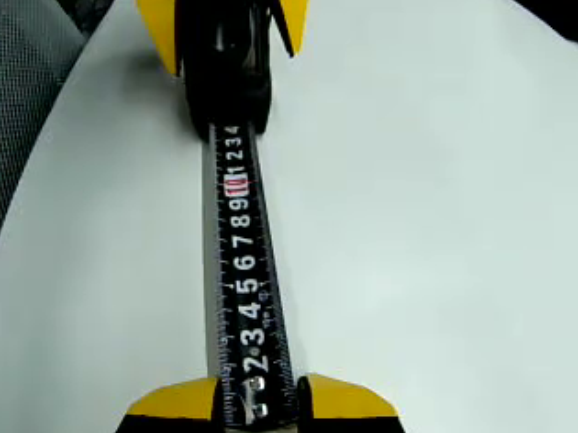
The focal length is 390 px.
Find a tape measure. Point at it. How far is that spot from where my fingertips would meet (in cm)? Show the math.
Where the fingertips would meet: pixel (273, 363), depth: about 12.5 cm
Tape measure: pixel (255, 373), depth: about 11.7 cm
Ahead = object depth - fingertip depth = 11.7 - 12.5 = -0.8 cm
Right of the fingertips: about -0.6 cm
Down from the fingertips: about 0.0 cm
Total distance = sqrt(ahead^2 + right^2 + down^2) = sqrt((-0.8)^2 + (-0.6)^2 + 0.0^2) = 1.0 cm
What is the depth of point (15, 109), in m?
0.247
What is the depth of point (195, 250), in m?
0.167
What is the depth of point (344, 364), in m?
0.132
